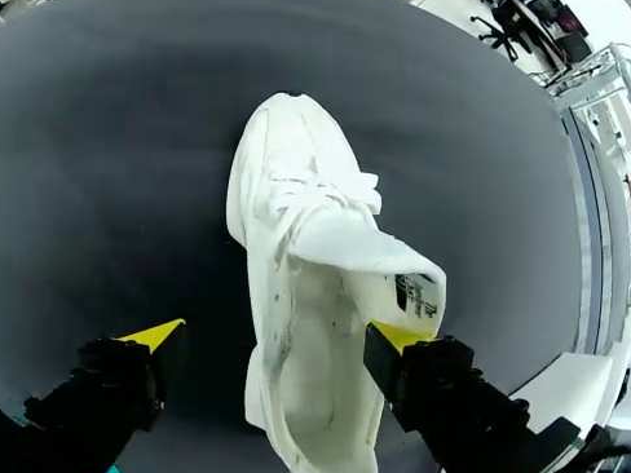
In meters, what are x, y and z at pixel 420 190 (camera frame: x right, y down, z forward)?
(0.113, -0.047, 0.274)

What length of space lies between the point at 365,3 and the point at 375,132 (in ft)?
0.858

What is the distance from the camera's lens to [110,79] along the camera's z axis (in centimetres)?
19.3

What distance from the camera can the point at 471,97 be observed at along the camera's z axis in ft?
1.109

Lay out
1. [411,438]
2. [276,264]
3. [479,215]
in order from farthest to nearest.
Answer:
1. [479,215]
2. [411,438]
3. [276,264]

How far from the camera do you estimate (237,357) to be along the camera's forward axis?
202mm

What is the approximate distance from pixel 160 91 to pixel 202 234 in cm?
15.3

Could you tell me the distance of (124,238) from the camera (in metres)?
0.187

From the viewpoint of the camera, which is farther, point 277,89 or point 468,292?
point 468,292

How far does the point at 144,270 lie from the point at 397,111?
1.001ft

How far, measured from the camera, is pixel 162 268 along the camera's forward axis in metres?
0.194

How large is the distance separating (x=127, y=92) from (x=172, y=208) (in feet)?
0.463

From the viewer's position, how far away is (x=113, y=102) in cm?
19.3

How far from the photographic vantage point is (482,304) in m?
0.284

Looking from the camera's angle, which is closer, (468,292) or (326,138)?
(326,138)

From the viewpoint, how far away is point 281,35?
0.836 feet

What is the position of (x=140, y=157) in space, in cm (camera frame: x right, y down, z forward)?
(-15.3, -7.0, 19.8)
